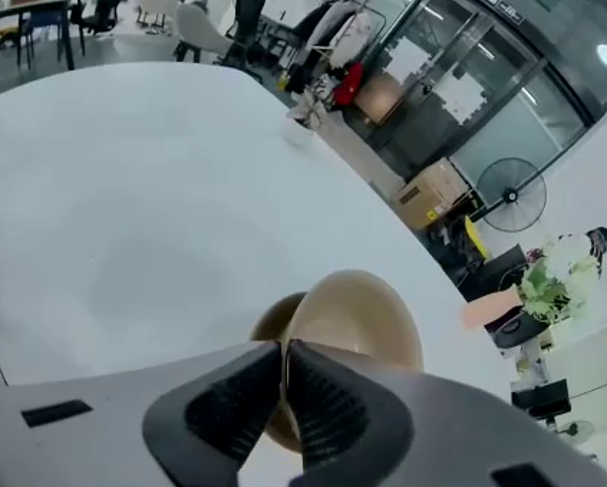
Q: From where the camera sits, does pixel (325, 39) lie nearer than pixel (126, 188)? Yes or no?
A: No.
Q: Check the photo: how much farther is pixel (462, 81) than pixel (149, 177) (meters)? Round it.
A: About 1.92 meters.
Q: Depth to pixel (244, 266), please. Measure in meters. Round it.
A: About 0.23 meters.
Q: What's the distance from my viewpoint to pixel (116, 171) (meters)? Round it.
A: About 0.19 meters.
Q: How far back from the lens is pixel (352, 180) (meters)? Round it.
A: About 0.45 meters.
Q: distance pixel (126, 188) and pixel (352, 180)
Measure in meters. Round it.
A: About 0.40 meters.
